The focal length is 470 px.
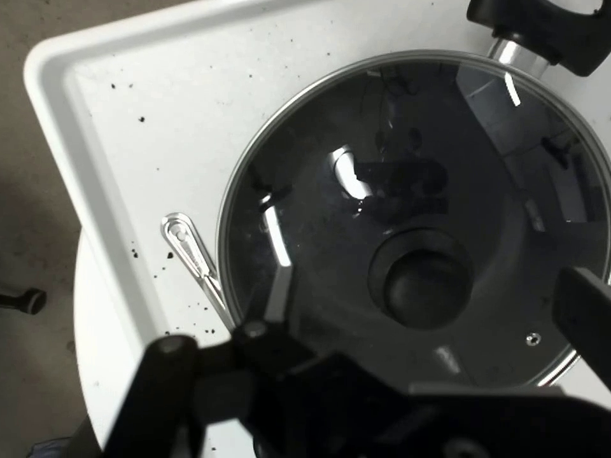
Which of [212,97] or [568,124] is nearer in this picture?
[568,124]

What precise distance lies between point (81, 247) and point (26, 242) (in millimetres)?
1132

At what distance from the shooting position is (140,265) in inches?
18.07

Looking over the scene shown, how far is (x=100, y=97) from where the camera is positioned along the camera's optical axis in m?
0.421

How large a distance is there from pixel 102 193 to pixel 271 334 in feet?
1.225

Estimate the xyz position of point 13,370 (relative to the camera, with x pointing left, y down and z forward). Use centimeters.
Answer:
(92.0, 44.9, 154.7)

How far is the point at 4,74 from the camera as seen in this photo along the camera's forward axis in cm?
129.1

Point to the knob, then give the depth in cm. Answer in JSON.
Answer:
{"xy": [427, 289], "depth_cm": 21.4}

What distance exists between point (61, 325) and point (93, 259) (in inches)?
46.80

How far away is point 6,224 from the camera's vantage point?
1411mm

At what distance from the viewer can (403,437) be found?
7.4cm

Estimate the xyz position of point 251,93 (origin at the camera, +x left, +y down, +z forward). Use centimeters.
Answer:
(4.6, -11.6, 40.3)

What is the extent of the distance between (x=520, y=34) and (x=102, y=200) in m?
0.365

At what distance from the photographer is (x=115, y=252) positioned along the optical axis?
0.445 metres

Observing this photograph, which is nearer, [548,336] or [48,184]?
[548,336]

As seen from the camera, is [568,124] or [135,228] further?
[135,228]

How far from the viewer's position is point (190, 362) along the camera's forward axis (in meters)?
0.104

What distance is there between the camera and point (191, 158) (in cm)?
42.5
